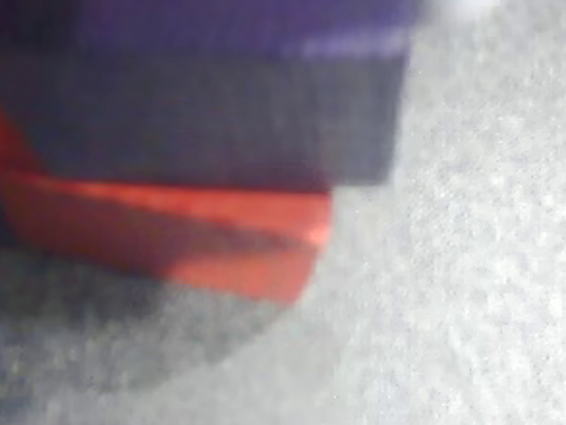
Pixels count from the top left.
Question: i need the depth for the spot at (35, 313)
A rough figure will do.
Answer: Approximately 9 centimetres

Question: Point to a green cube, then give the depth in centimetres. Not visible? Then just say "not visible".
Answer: not visible

